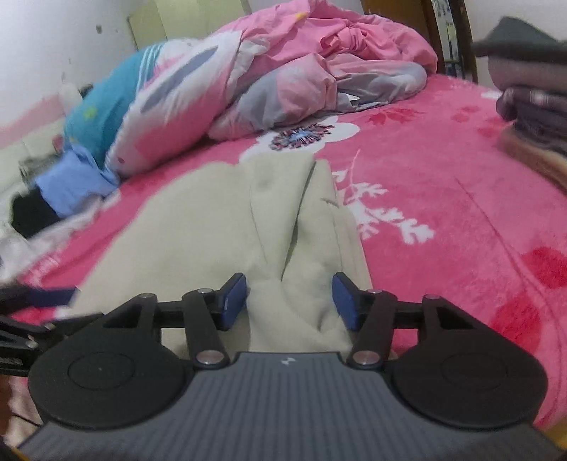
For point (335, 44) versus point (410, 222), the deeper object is point (335, 44).
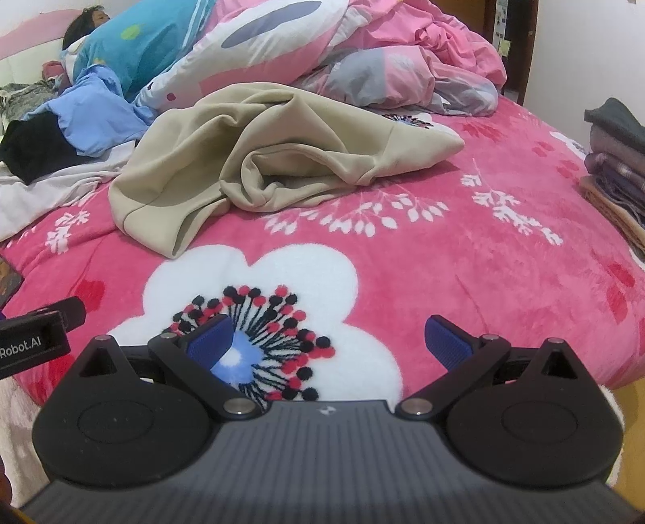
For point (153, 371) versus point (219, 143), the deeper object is point (219, 143).
